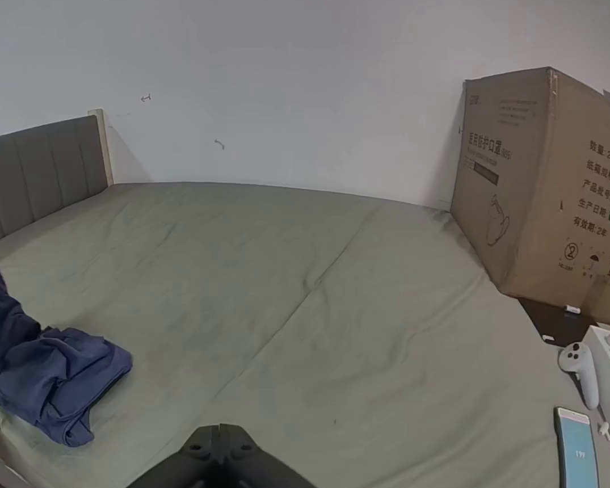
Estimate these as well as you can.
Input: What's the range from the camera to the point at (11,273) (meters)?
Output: ~0.554 m.
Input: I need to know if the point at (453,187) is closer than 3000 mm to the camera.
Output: Yes.
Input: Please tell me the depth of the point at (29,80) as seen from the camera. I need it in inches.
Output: ~47.2 in.
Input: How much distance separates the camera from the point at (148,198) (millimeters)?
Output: ~1096 mm.
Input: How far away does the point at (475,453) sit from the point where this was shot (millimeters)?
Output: ~305 mm.
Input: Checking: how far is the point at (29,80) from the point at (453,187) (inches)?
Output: ~84.7 in.
